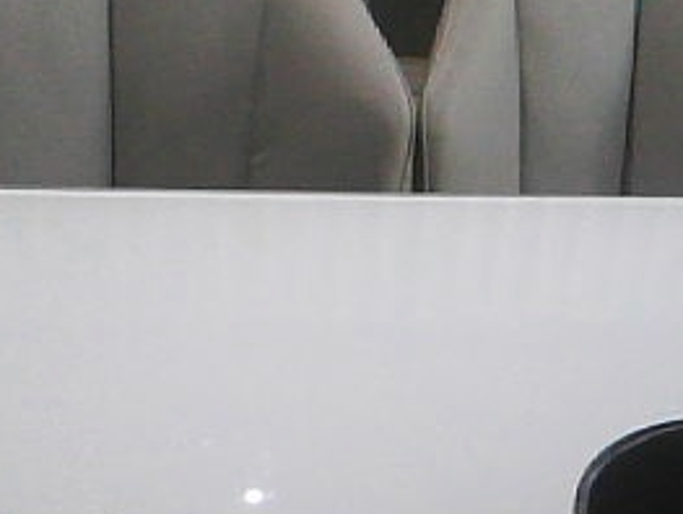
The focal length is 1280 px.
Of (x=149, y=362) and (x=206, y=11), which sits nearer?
(x=149, y=362)

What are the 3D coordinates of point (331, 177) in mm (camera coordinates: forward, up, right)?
(1096, 67, -9)

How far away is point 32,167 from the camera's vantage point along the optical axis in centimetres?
109.2

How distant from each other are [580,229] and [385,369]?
0.824 feet

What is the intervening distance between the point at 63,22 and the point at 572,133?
470 mm

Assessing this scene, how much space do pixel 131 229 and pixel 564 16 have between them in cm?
53.0

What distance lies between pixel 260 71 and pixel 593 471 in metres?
0.700

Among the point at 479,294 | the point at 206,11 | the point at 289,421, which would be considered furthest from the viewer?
the point at 206,11

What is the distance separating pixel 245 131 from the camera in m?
1.117

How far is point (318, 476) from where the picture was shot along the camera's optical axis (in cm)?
60.4

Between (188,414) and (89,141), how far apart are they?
0.521 metres

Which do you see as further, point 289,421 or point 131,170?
point 131,170

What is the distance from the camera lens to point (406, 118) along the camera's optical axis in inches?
42.28

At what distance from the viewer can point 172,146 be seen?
1.126 metres

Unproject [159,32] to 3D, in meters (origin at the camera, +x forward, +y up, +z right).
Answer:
(1.108, 0.189, -0.153)

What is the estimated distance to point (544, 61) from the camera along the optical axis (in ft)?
3.871

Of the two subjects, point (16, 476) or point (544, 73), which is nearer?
point (16, 476)

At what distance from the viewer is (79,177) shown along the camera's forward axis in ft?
3.668

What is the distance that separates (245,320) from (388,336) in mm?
83

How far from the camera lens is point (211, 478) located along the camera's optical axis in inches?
23.55

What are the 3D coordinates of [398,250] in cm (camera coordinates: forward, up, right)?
(83.8, 0.4, 3.8)

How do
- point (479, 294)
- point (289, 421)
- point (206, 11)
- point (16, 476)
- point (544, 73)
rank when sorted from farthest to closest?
point (544, 73)
point (206, 11)
point (479, 294)
point (289, 421)
point (16, 476)

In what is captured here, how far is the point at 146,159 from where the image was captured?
1132 mm
